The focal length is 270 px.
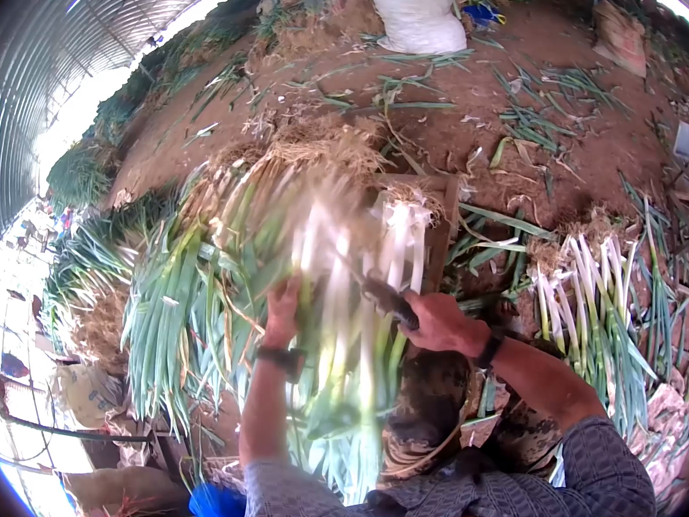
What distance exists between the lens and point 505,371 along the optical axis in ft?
1.060

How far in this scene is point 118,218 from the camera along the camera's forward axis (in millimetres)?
1456

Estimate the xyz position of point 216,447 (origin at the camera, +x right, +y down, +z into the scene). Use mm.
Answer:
(-579, 855, 906)

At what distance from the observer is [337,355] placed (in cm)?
55.5

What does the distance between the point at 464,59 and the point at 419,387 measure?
1.700m

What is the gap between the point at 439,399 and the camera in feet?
1.302

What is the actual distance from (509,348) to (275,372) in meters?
0.371

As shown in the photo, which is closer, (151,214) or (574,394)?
(574,394)

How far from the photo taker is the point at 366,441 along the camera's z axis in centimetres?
50.2

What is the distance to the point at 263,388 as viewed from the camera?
15.56 inches

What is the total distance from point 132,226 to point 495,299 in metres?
2.155

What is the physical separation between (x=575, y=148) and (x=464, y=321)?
3.742 ft

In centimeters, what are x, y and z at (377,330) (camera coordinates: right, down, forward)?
(6.5, 14.3, 52.8)

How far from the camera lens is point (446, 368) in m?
0.406

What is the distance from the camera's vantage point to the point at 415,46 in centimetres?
123.7

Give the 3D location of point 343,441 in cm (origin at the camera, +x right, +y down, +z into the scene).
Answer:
(-0.6, 45.6, 56.6)

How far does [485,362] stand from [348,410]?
349mm

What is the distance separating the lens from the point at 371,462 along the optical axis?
0.489 m

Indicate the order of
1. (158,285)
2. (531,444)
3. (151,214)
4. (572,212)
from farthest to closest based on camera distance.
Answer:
1. (151,214)
2. (572,212)
3. (158,285)
4. (531,444)

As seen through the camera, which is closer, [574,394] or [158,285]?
[574,394]

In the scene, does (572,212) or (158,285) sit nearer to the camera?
(158,285)

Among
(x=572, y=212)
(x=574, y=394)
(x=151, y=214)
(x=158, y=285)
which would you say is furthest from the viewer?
(x=151, y=214)

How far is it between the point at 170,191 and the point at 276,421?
1945 millimetres
